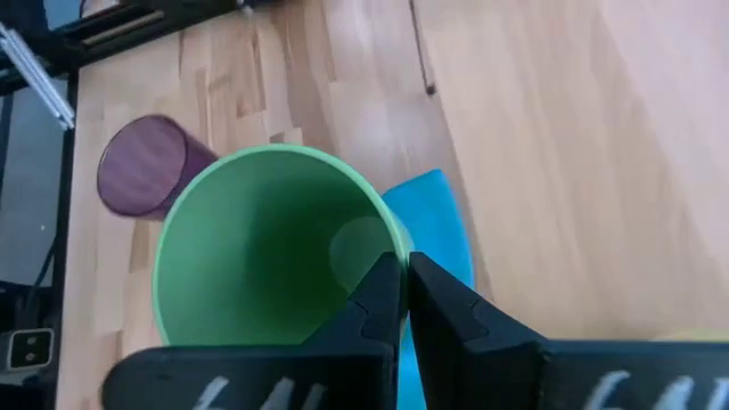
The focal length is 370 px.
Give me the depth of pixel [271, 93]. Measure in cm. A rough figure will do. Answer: 48 centimetres
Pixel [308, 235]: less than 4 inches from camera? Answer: no
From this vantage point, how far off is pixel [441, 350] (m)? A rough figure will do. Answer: 0.07 metres
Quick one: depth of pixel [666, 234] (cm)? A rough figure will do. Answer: 21 centimetres
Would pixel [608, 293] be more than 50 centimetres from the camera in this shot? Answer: no
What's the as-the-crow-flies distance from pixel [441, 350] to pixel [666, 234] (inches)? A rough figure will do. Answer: 8 inches
